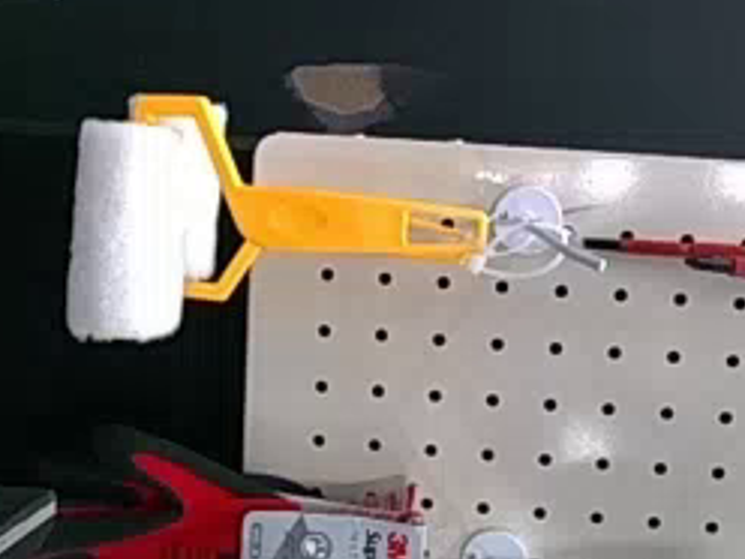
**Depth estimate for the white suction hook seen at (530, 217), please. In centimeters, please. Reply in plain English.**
Looks like 31.4cm.

